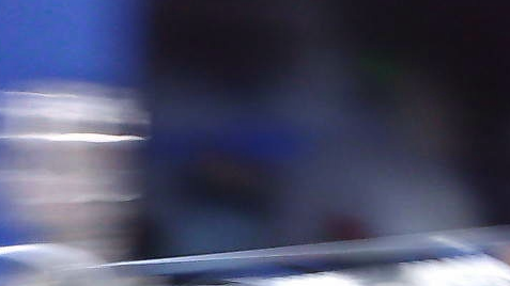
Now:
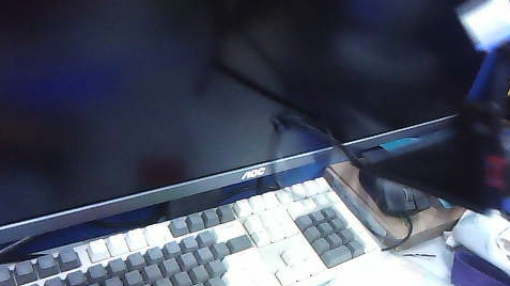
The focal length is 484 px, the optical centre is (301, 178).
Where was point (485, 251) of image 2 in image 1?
out of view
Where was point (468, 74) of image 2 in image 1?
out of view
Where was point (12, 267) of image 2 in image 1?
out of view
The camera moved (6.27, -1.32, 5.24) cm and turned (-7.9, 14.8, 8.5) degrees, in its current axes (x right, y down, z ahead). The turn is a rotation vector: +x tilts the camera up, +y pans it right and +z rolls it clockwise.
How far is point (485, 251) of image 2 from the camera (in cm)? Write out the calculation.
Same point in image 1: out of view, so can't triangulate
Depth: about 60.9 cm
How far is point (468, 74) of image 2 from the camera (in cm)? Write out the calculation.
Same point in image 1: out of view, so can't triangulate
Depth: about 55.9 cm
